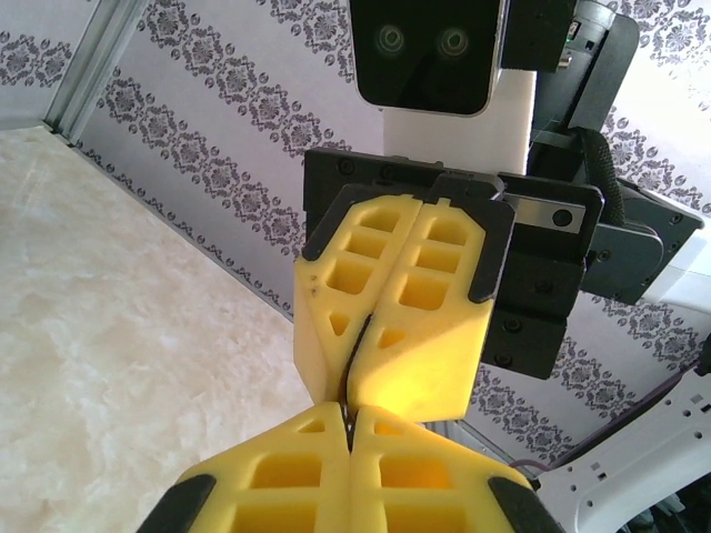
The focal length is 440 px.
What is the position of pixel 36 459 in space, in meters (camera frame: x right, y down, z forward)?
(-0.217, 0.132, 0.301)

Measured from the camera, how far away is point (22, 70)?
1.803 ft

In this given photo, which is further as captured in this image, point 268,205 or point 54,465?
point 268,205

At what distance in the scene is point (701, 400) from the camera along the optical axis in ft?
1.21

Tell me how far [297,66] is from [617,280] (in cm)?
52.8

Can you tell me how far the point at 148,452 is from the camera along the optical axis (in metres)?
0.36

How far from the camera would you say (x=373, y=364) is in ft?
0.30

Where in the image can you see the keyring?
[356, 350]

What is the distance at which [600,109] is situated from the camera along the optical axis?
0.681ft

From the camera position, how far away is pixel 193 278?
22.42 inches

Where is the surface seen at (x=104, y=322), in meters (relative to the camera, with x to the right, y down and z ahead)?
(-0.237, 0.051, 0.424)

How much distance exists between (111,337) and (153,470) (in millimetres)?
138

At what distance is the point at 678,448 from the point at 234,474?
44.1 centimetres

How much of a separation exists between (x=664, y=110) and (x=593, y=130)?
0.49 metres

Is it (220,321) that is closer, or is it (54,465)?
(54,465)

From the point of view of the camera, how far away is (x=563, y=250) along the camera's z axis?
0.15m

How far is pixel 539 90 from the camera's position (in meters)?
0.19
